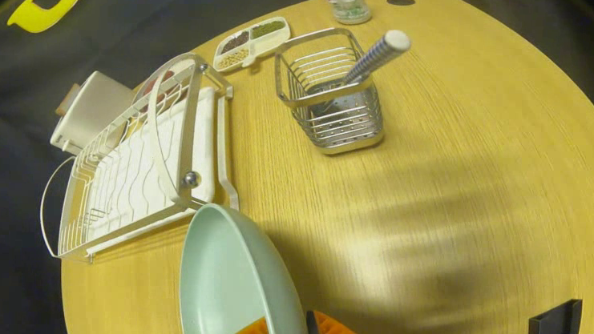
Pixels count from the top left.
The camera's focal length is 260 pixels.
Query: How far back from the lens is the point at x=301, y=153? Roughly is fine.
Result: It's roughly 28 centimeters from the lens.
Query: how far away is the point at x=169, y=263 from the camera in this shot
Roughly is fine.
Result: Roughly 29 centimeters.
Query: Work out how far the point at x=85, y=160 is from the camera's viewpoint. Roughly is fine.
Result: Somewhere near 45 centimeters.
